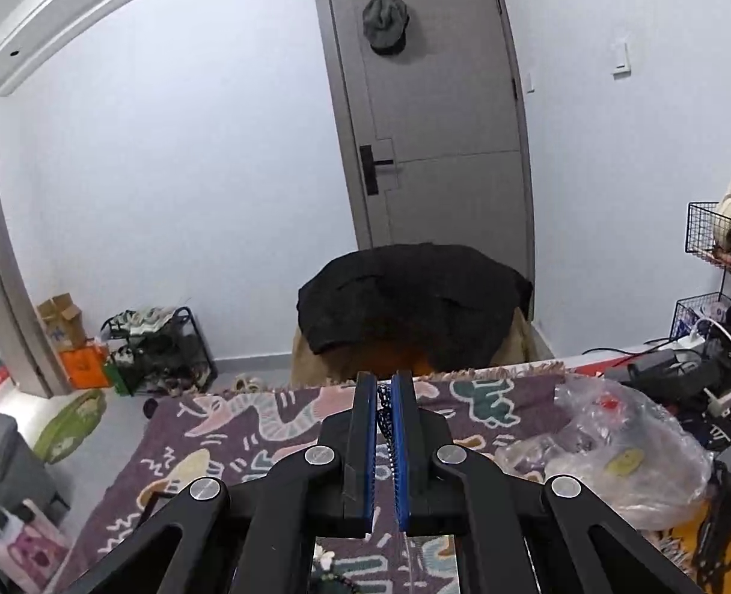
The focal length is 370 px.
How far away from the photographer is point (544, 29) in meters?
1.024

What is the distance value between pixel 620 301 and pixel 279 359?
1758 mm

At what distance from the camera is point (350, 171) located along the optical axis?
1.663 meters

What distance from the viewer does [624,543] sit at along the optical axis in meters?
0.045

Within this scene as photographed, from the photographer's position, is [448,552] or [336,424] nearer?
[336,424]

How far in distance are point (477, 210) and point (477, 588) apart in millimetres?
1813

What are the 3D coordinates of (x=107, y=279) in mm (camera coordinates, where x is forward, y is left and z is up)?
(1952, 1654, 99)

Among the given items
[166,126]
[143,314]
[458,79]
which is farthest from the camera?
[143,314]

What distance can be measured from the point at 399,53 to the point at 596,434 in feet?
5.442

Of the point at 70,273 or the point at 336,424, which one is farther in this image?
the point at 70,273

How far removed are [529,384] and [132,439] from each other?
2.014 meters

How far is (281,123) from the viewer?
1.584 metres

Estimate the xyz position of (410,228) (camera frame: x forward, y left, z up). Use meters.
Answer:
(1.768, -0.216, 0.333)

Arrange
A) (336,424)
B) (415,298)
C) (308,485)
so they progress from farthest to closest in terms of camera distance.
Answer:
(415,298), (336,424), (308,485)

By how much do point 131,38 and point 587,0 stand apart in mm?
2144

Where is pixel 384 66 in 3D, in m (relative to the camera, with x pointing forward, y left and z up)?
(1.447, -0.076, 1.044)

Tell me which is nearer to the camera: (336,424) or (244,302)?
(336,424)

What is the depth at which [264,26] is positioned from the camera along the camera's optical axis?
4.516 ft

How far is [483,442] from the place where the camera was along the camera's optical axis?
0.485 metres

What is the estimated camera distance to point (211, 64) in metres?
1.453

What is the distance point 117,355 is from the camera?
1.927m

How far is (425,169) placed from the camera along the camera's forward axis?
64.79 inches

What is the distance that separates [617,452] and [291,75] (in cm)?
179.6
